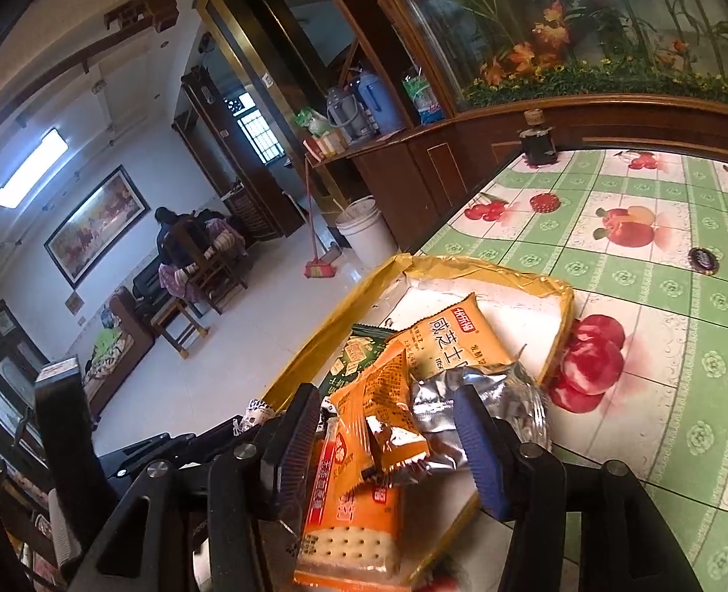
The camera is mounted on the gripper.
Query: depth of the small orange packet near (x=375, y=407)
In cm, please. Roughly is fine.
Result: 15 centimetres.
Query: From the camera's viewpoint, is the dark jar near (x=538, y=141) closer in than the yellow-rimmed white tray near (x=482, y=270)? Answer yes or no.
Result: No.
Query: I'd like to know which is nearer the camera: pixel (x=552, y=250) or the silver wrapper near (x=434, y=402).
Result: The silver wrapper near (x=434, y=402).
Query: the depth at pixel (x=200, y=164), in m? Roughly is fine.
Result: 4.07 metres.
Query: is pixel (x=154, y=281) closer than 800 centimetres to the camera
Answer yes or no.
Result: Yes.
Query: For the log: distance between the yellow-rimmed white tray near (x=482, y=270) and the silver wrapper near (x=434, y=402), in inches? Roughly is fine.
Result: 6 inches.
